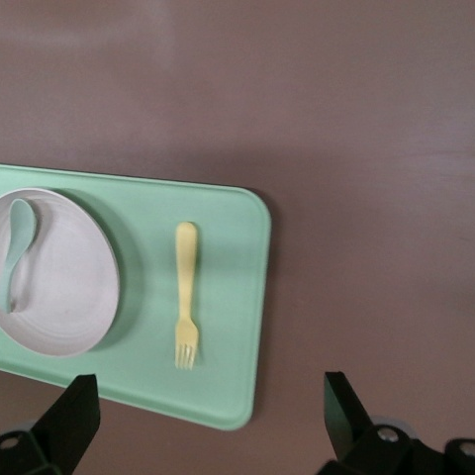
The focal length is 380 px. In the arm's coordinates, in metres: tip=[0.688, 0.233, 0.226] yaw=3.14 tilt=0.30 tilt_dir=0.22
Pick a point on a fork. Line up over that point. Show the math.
Fork: at (186, 292)
Going straight down, the gripper lands at: (288, 260)
Offset right in the image ≈ -0.107 m
Offset up in the image ≈ -0.038 m
Image right, in the arm's axes = (cos(yaw), sin(yaw)) = (cos(3.14), sin(3.14)) = (-1.000, 0.002)
Image up, in the arm's axes = (-sin(yaw), cos(yaw)) = (-0.002, -1.000)
Move = offset right · image right + offset up · image up = -0.107 · (-1.000, 0.002) + (-0.038) · (-0.002, -1.000) = (0.107, 0.038) m
Target = tip + move = (0.688, 0.233) + (0.107, 0.038) = (0.795, 0.271) m
Distance to move = √(0.107² + 0.038²) = 0.114 m
Lined up before moving (within 0.02 m)? 0.114 ≥ 0.02, so no
